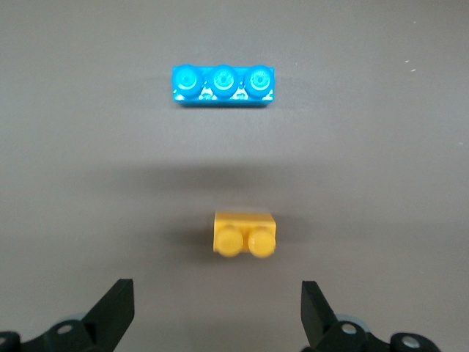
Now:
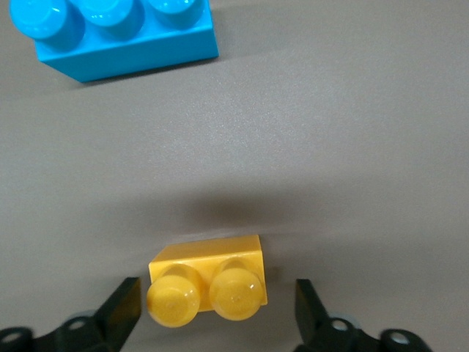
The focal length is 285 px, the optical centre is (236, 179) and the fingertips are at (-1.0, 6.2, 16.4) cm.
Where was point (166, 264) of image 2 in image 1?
[224, 223]
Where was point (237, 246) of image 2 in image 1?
[261, 218]
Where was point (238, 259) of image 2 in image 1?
[262, 226]
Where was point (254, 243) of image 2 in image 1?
[270, 218]
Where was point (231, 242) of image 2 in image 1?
[256, 216]
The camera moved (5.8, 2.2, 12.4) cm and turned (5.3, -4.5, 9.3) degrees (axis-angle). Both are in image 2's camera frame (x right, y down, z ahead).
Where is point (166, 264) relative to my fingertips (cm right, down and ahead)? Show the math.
In image 1: (224, 223)
Lens distortion: small
With the camera's turn undone = (224, 223) rotated by (-5.3, 4.5, -9.3) degrees = (256, 250)
Parallax in x = 256 - 166 = 90 px
Pixels from centre = 256 - 236 = 20 px
Depth = (focal length × move right - pixels from centre × move ahead) / parallax = (285 × 5.8 - 20 × 12.4) / 90 = (1653 - 248) / 90 = 1405 / 90 = 15.6 cm
Right of the camera = (x - centre x) × depth / focal length = (166 - 236) × 15.6 / 285 = -3.8 cm
Down from the camera = (y - centre y) × depth / focal length = (264 - 179) × 15.6 / 285 = 4.7 cm
From the fingertips = (right, down, depth) - fingertips = (-3.8, 4.7, 15.6) - (-1.0, 6.2, 16.4) = (-2.8, -1.5, -0.8) cm
Between the fingers? maybe
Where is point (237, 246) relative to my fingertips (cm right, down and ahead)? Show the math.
In image 1: (261, 218)
Lens distortion: small
With the camera's turn undone = (261, 218) rotated by (-5.3, 4.5, -9.3) degrees = (293, 239)
Parallax in x = 293 - 237 = 56 px
Pixels from centre = 293 - 236 = 57 px
Depth = (focal length × move right - pixels from centre × move ahead) / parallax = (285 × 5.8 - 57 × 12.4) / 56 = (1653 - 706.8) / 56 = 946.2 / 56 = 16.9 cm
Right of the camera = (x - centre x) × depth / focal length = (237 - 236) × 16.9 / 285 = 0.1 cm
Down from the camera = (y - centre y) × depth / focal length = (246 - 179) × 16.9 / 285 = 4.0 cm
From the fingertips = (right, down, depth) - fingertips = (0.1, 4.0, 16.9) - (-1.0, 6.2, 16.4) = (1.1, -2.2, 0.5) cm
Between the fingers? no
